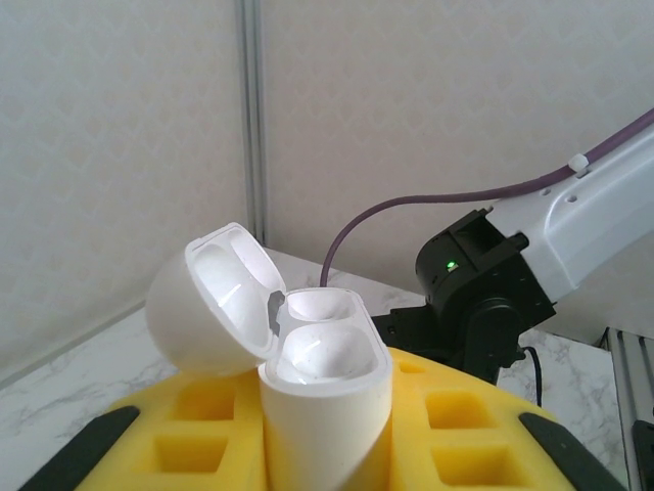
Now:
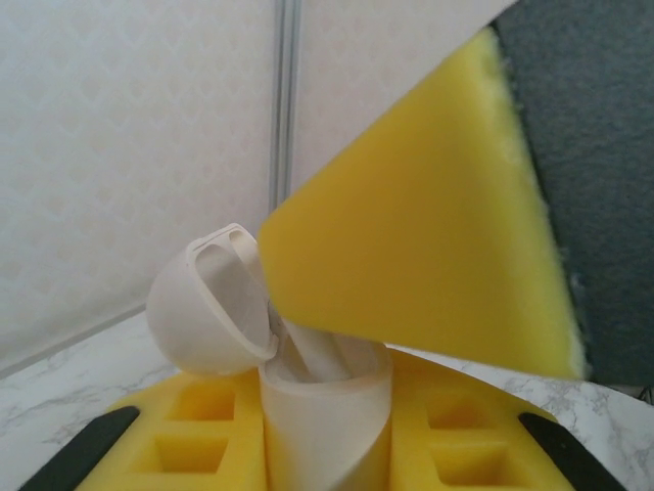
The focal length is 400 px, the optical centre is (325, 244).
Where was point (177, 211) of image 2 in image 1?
[159, 213]
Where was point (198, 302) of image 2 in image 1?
moved
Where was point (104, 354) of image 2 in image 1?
[103, 354]
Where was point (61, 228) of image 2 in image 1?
[50, 239]
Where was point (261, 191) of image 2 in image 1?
[238, 188]
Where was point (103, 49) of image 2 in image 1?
[74, 65]
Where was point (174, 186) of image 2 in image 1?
[154, 190]
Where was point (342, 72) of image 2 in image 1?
[306, 67]
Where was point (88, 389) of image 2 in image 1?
[92, 386]
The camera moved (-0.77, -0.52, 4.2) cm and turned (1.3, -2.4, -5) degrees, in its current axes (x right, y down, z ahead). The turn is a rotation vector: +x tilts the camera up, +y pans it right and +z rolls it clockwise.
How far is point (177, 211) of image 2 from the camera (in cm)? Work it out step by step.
Same point in image 1: (159, 213)
Lens distortion: small
Without the rotation = (159, 213) rotated by (-1.3, 2.4, 5) degrees = (181, 209)
Disparity in x = 181 - 177 = 4 px, too small to triangulate
Depth ≈ 67.9 cm
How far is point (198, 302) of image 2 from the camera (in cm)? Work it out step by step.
Same point in image 1: it moved, so can't triangulate
Depth ≈ 5.2 cm
